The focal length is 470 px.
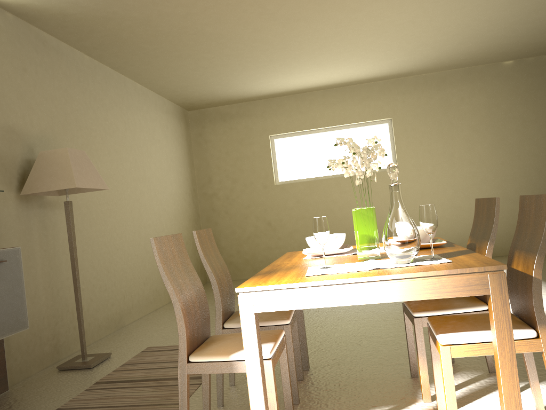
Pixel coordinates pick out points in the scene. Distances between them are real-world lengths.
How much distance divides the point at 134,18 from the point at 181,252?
289 cm

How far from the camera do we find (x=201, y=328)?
2337mm

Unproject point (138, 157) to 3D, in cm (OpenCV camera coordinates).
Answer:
(-173, -61, 608)

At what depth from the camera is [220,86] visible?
6905mm

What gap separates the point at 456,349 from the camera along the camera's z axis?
1948 millimetres

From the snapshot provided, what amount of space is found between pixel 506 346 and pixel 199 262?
654cm

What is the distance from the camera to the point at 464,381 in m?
2.66

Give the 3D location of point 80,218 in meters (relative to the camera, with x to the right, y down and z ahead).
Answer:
(-1.90, 0.13, 4.66)

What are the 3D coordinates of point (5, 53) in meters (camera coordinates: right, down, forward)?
(-2.20, -1.24, 3.88)

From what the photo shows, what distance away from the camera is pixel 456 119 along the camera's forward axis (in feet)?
24.4

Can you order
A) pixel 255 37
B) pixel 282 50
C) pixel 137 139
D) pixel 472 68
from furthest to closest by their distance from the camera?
pixel 472 68, pixel 137 139, pixel 282 50, pixel 255 37

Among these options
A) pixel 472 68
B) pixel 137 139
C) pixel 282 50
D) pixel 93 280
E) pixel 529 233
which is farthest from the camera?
pixel 472 68

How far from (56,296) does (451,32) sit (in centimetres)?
524

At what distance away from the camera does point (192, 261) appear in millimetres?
7585

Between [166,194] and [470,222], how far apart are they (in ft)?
15.4

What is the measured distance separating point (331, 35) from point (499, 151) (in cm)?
364

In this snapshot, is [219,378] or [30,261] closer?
[219,378]

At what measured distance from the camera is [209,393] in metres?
2.44

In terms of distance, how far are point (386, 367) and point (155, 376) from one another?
5.30 feet

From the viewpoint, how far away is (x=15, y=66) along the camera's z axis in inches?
157

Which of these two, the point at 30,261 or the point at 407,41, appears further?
the point at 407,41

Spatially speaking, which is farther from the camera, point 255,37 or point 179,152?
point 179,152

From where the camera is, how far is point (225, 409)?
8.73 ft
